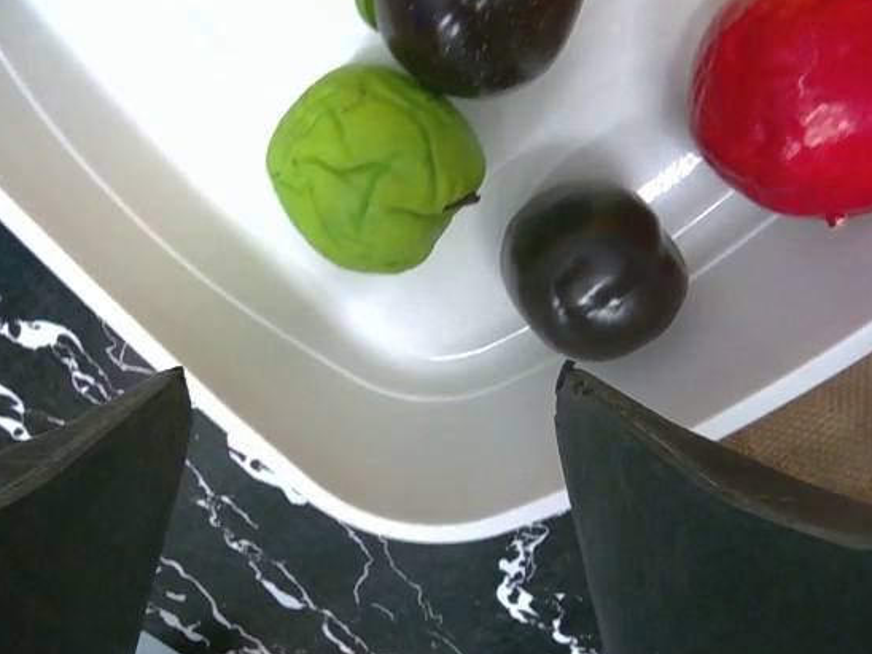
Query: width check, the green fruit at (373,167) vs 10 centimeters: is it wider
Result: No.
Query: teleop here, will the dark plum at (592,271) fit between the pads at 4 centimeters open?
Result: No.
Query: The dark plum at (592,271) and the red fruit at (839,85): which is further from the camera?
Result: The dark plum.
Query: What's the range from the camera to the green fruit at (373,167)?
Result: Around 20.6 centimeters.
